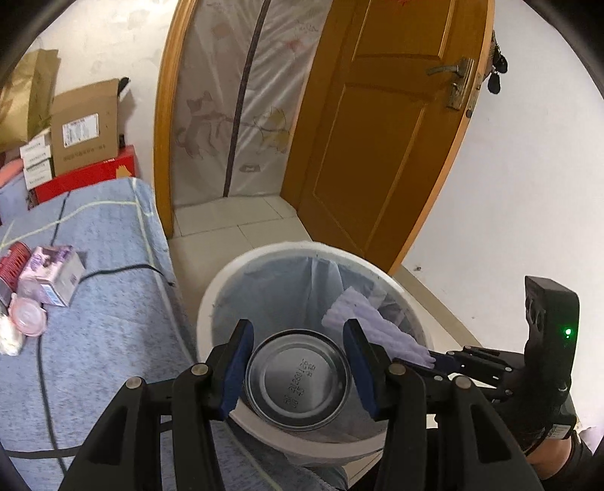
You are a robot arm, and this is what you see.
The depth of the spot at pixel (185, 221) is 1134 millimetres.
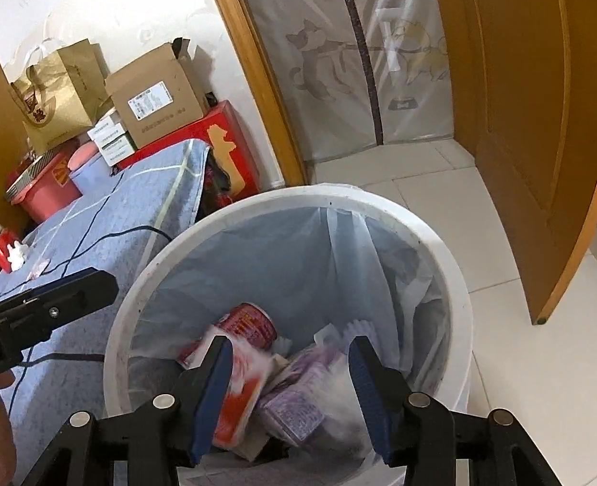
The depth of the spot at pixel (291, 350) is 287 millimetres.
